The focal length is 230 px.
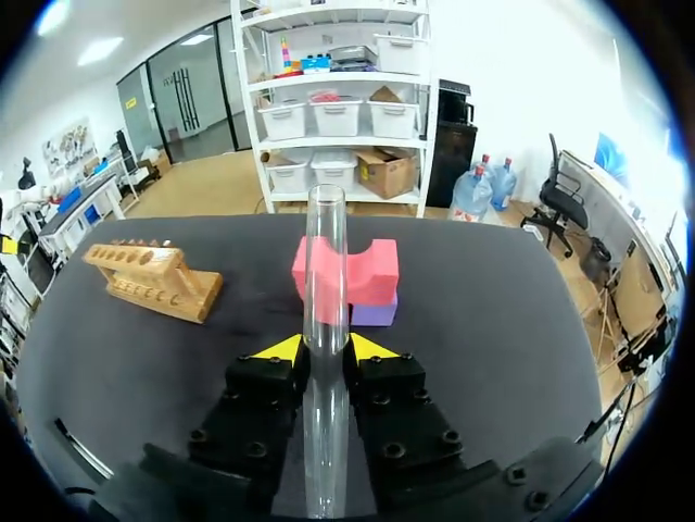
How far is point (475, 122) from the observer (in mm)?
1389

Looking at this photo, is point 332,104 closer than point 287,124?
Yes

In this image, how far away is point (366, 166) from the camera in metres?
1.465

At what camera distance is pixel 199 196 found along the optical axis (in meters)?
2.166

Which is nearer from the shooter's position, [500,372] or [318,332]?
[318,332]

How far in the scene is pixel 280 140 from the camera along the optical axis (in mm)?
1322

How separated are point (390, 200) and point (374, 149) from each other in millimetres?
388

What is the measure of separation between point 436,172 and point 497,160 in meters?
0.779

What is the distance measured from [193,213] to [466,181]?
2.313 metres

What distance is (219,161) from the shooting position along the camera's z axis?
2.908 meters

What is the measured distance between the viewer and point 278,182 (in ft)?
5.126

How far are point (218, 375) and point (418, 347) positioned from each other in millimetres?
196

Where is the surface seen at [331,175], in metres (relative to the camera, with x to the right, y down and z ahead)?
(-0.010, -0.510, 1.459)

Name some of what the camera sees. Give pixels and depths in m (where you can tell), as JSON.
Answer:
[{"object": "wooden rack", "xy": [152, 278]}, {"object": "pink block", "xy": [358, 270], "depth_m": 0.181}, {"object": "clear glass test tube", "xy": [326, 326]}]

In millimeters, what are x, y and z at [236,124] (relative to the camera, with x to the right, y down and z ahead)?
(-1468, -1943, 2858)

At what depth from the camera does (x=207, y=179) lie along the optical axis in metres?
2.466

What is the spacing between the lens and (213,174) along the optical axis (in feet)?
8.423

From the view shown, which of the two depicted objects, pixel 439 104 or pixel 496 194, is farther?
pixel 496 194
